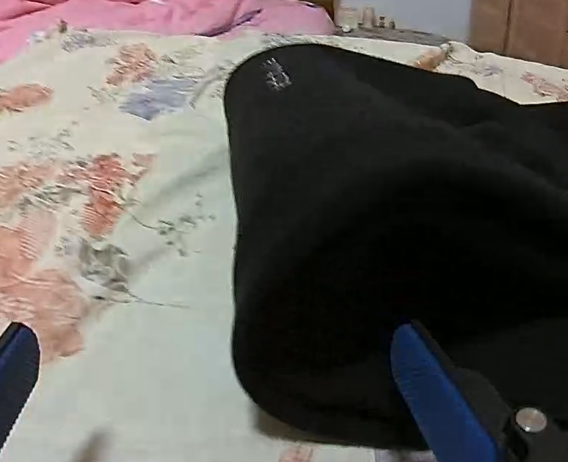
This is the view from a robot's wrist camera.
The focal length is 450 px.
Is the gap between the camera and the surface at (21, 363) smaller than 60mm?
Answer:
no
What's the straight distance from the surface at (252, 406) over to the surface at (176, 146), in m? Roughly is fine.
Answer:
approx. 0.20m
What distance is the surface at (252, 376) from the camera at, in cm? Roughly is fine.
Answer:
approx. 12cm
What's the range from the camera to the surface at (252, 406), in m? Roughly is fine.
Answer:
approx. 0.15m
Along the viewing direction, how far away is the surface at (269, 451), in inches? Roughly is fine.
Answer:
approx. 5in
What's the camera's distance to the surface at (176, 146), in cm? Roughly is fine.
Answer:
approx. 30cm
